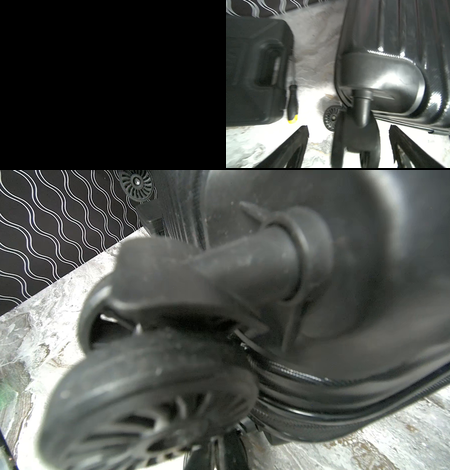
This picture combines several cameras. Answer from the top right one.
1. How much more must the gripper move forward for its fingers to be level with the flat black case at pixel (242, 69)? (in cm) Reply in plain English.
Looking down the gripper's axis, the fingertips are behind the flat black case at pixel (242, 69) by 12.0 cm.
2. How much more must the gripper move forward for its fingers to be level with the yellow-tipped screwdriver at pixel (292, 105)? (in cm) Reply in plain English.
Looking down the gripper's axis, the fingertips are behind the yellow-tipped screwdriver at pixel (292, 105) by 12.1 cm.
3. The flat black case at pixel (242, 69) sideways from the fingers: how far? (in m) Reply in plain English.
The left/right displacement of the flat black case at pixel (242, 69) relative to the tool tip is 0.218 m left.
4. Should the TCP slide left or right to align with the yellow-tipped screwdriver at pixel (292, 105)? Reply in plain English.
The yellow-tipped screwdriver at pixel (292, 105) is positioned to the gripper's left.
